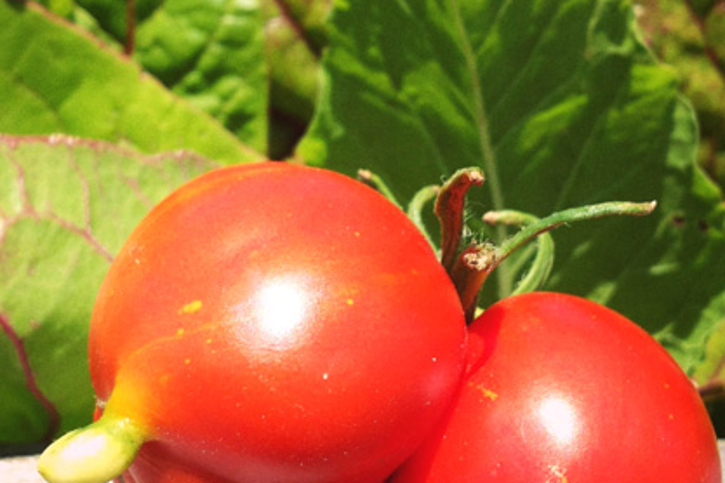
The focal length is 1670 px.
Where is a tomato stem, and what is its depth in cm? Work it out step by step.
Pixel: (525, 233)
Edges: (454, 280), (654, 202)
Size in pixels = √((654 - 454)² + (280 - 202)²) = 215 px
True size ≈ 2.6 cm
Depth = focal length · true size / size in pixels = 1670 · 2.6 / 215 = 20.2 cm
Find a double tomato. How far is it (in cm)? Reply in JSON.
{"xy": [385, 435], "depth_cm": 19.3}
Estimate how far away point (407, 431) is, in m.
0.196
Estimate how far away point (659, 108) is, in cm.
28.0
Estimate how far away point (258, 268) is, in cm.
19.0
